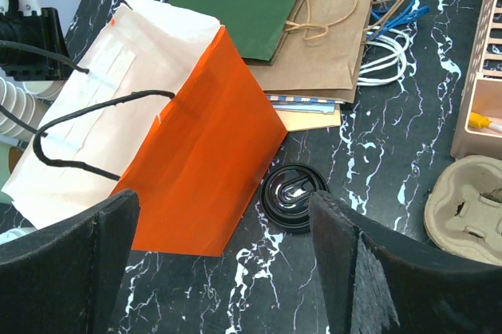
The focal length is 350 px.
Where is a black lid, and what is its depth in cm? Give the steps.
Position in the image: (294, 181)
Endpoints: (277, 225), (305, 165)
Size in pixels = sqrt((305 - 277)**2 + (225 - 165)**2) = 66 px
Real size ~ 8.5 cm
Distance from the camera = focal length * real size / size in pixels = 350 * 8.5 / 66 = 45.1 cm
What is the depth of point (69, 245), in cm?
8.9
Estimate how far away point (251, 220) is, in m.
0.50
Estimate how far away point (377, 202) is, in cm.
44.5
